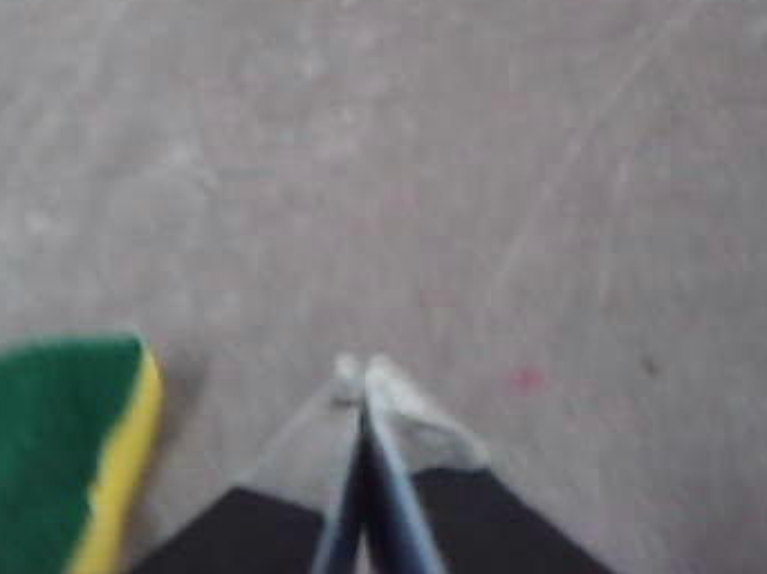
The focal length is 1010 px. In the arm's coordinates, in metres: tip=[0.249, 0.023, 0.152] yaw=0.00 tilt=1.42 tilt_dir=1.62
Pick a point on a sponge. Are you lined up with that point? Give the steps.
Sponge: at (57, 418)
Spot straight below the gripper: below the picture
Gap right in the picture ~ -0.127 m
Gap up in the picture ~ 0.138 m
Picture right, in the arm's axes = (cos(yaw), sin(yaw)) = (cos(0.00), sin(0.00)) = (1.000, 0.000)
Picture up, in the arm's axes = (-sin(yaw), cos(yaw)) = (0.000, 1.000)
Move = gap right * picture right + gap up * picture up = -0.127 * (1.000, 0.000) + 0.138 * (0.000, 1.000) = (-0.127, 0.138) m
Goal = tip + move = (0.249, 0.023) + (-0.127, 0.138) = (0.122, 0.161) m
Distance to move = sqrt((-0.127)**2 + 0.138**2) = 0.188 m
Lined up (within 0.02 m)? 0.188 >= 0.02, so no
